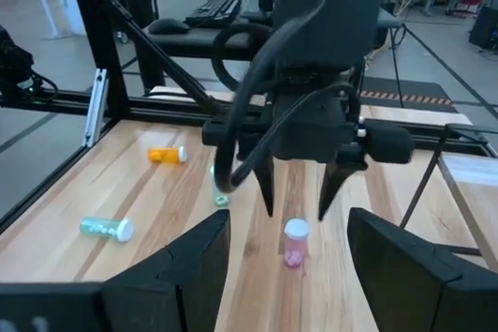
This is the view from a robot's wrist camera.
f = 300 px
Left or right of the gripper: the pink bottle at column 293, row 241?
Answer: Confirmed: right.
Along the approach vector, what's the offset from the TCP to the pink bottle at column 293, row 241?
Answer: About 7.7 in along the axis.
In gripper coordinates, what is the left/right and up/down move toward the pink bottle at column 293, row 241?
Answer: You'd move 0.9 in right and 5.5 in down.
